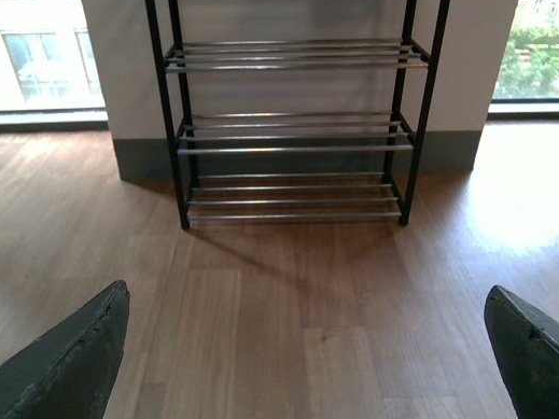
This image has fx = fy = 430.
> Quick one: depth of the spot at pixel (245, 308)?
About 0.798 meters.
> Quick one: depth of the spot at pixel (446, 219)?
About 1.030 meters.
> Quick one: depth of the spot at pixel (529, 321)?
About 0.085 meters.
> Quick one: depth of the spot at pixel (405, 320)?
About 0.773 meters.
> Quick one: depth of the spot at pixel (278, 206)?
About 1.066 meters.
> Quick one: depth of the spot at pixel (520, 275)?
About 0.864 meters.
